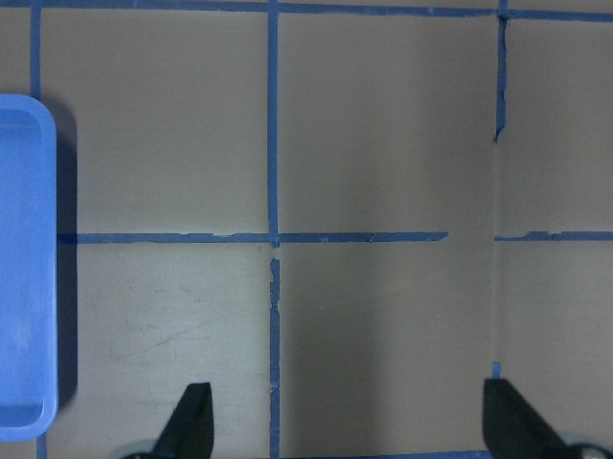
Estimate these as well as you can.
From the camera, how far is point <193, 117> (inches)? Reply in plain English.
From where the picture was taken, point <193, 117> is about 18.1 in away.
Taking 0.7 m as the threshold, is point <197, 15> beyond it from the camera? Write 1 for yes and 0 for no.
0
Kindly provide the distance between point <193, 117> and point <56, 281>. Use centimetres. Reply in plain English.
The distance from point <193, 117> to point <56, 281> is 21.1 cm.
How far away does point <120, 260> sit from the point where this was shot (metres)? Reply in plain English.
Relative to the camera, point <120, 260> sits at a depth of 0.458 m.
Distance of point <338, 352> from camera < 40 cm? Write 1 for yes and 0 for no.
0
